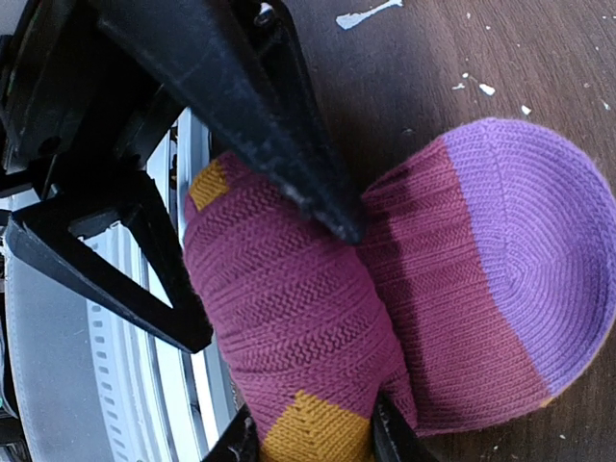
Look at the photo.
Question: how far is it the spot at column 268, row 393 to the spot at column 48, row 146
[1] 8.7 cm [2] 3.4 cm [3] 5.5 cm [4] 2.1 cm
Answer: [1] 8.7 cm

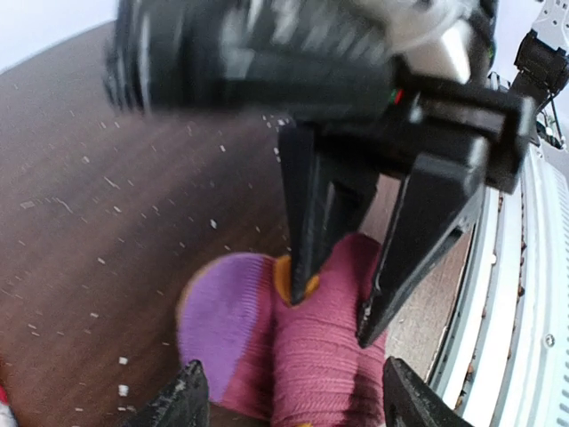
Question: how far is it the spot at column 85, row 29 to the spot at column 316, row 373
[1] 41.8 cm [2] 188.7 cm [3] 69.1 cm [4] 114.2 cm
Answer: [3] 69.1 cm

